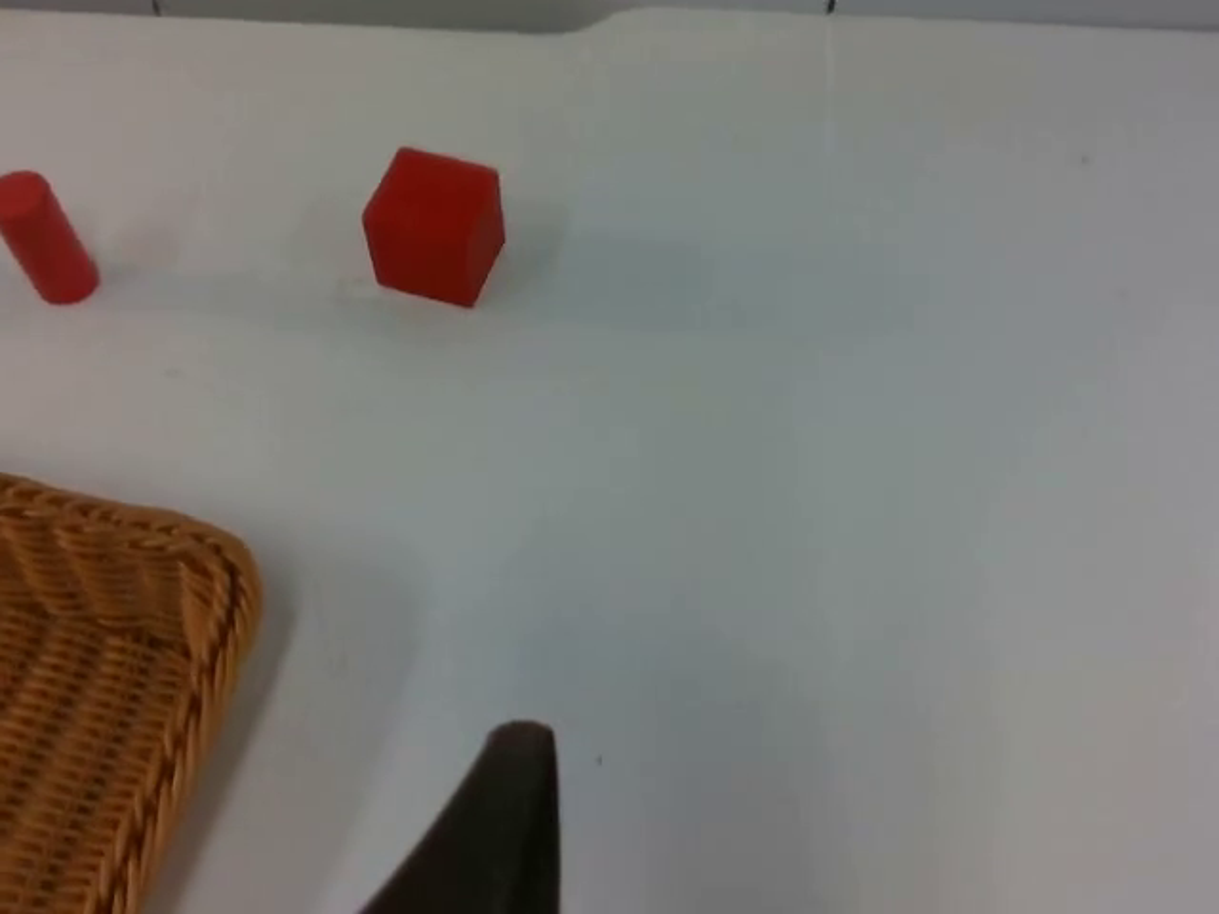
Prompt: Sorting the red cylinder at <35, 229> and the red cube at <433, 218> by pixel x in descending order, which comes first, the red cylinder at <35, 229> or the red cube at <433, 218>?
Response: The red cube.

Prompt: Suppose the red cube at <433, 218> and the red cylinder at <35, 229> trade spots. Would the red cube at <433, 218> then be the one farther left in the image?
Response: Yes.

